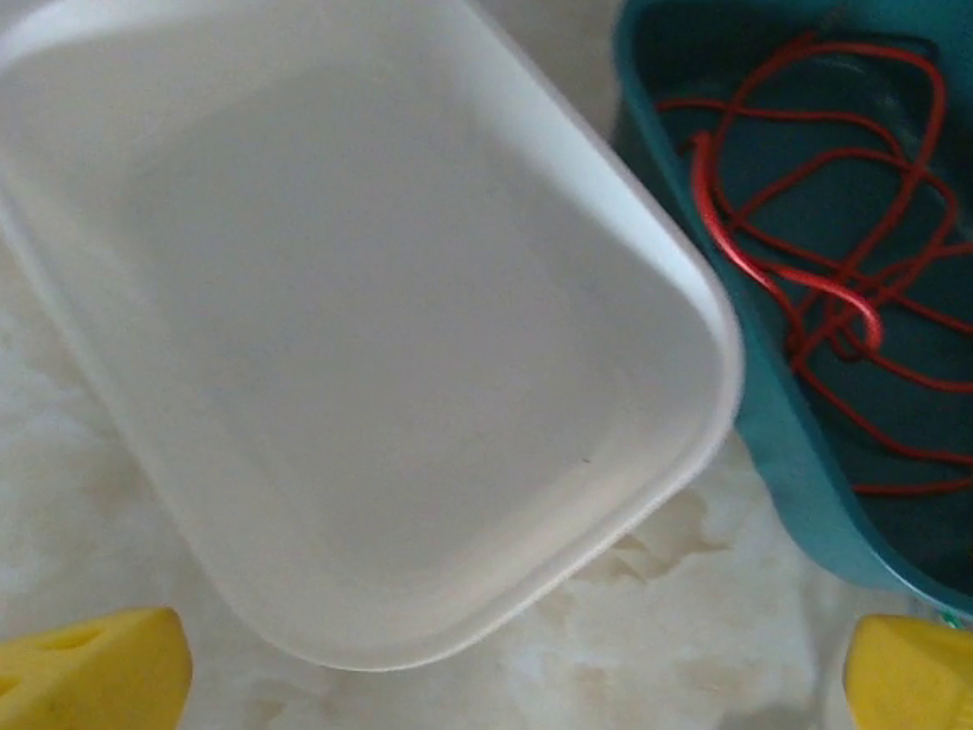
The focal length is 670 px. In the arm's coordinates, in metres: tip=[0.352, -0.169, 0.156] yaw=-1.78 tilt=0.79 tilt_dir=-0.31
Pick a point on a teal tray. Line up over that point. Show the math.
Teal tray: at (681, 43)
Spot straight below the gripper: (485, 641)
Offset right in the picture ≈ 0.076 m
Offset up in the picture ≈ 0.226 m
Picture right, in the arm's axes = (cos(yaw), sin(yaw)) = (cos(-1.78), sin(-1.78)) = (-0.208, -0.978)
Picture up, in the arm's axes = (-sin(yaw), cos(yaw)) = (0.978, -0.208)
Move = offset right · picture right + offset up · picture up = 0.076 · (-0.208, -0.978) + 0.226 · (0.978, -0.208) = (0.205, -0.121) m
Goal = tip + move = (0.352, -0.169) + (0.205, -0.121) = (0.557, -0.290) m
Length of the move = √(0.205² + (-0.121)²) = 0.238 m
Lined up before the move (within 0.02 m)? 0.238 ≥ 0.02, so no
